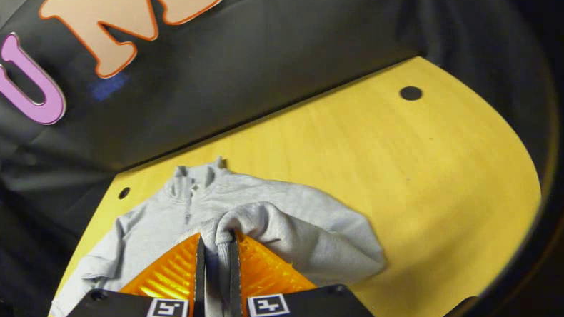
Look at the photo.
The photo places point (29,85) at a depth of 296 millimeters.
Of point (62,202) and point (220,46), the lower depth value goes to point (220,46).
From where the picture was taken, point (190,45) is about 428 millimeters away.
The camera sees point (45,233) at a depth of 544 millimeters.
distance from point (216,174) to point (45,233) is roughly 933 millimeters
